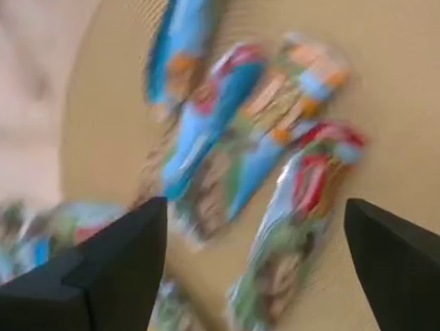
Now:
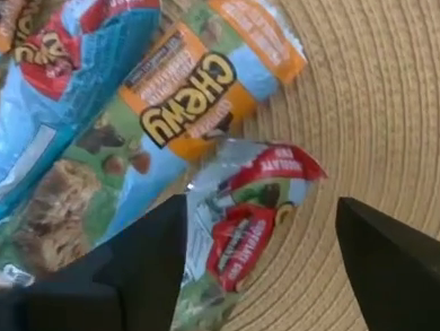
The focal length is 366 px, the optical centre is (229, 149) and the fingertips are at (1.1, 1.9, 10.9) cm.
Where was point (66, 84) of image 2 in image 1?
[211, 107]
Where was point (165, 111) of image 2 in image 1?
[264, 115]
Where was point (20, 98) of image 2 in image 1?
[189, 119]
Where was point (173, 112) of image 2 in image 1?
[268, 115]
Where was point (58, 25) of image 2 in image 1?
[209, 78]
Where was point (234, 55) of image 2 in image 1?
[300, 77]
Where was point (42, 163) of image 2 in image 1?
[200, 153]
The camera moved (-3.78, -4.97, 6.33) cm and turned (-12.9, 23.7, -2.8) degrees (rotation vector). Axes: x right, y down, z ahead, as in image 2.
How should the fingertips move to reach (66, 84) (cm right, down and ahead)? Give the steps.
In image 1: (211, 107)
Lens distortion: small
Without the rotation = (211, 107) rotated by (12.9, -23.7, 2.8) degrees = (44, 3)
Shift in y = 3 − 84 = -81 px
Pixels from centre = 3 − 149 = -146 px
Depth = (focal length × move down − pixels from centre × move ahead) ÷ shift = (366 × (-4.97) − (-146) × 6.33) ÷ (-81) = (-1819.02 − (-924.18)) ÷ (-81) = -894.84 ÷ (-81) = 11.0 cm
Right of the camera = (x − centre x) × depth ÷ focal length = (66 − 229) × 11.0 ÷ 366 = -4.9 cm
Down from the camera = (y − centre y) × depth ÷ focal length = (84 − 149) × 11.0 ÷ 366 = -2.0 cm
From the fingertips = (right, down, depth) − fingertips = (-4.9, -2.0, 11.0) − (1.1, 1.9, 10.9) = (-6.0, -3.9, 0.1) cm
Would the fingertips close on that exact spot? no
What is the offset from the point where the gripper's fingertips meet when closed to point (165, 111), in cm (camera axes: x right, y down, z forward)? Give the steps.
In image 1: (264, 115)
Lens distortion: small
Without the rotation = (264, 115) rotated by (12.9, -23.7, 2.8) degrees = (110, 22)
Shift in y = 22 − 111 = -89 px
Pixels from centre = 22 − 149 = -127 px
Depth = (focal length × move down − pixels from centre × move ahead) ÷ shift = (366 × (-4.97) − (-127) × 6.33) ÷ (-89) = (-1819.02 − (-803.91)) ÷ (-89) = -1015.11 ÷ (-89) = 11.4 cm
Right of the camera = (x − centre x) × depth ÷ focal length = (165 − 229) × 11.4 ÷ 366 = -2.0 cm
Down from the camera = (y − centre y) × depth ÷ focal length = (111 − 149) × 11.4 ÷ 366 = -1.2 cm
From the fingertips = (right, down, depth) − fingertips = (-2.0, -1.2, 11.4) − (1.1, 1.9, 10.9) = (-3.1, -3.1, 0.5) cm
Would the fingertips close on that exact spot? no
